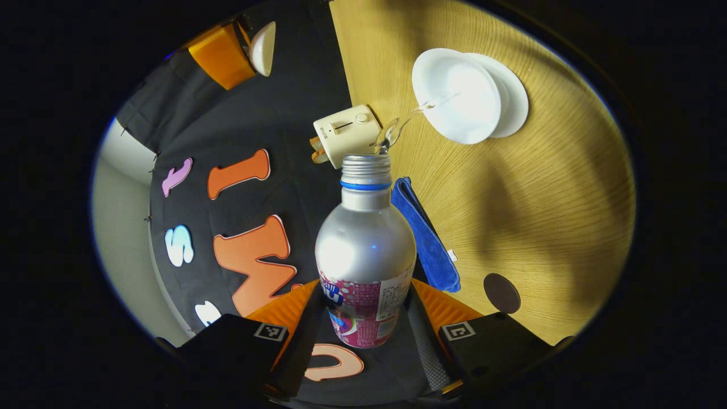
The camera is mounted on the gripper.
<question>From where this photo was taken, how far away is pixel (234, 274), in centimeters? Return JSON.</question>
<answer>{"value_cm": 42.4}</answer>
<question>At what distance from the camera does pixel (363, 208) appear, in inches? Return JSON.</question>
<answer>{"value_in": 3.6}</answer>
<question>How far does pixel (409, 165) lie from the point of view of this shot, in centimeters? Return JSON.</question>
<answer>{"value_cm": 34.2}</answer>
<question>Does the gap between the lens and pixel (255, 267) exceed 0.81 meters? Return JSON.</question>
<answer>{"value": false}</answer>
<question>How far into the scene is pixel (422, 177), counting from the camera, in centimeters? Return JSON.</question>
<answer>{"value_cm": 31.3}</answer>
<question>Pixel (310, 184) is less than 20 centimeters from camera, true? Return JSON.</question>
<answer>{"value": false}</answer>
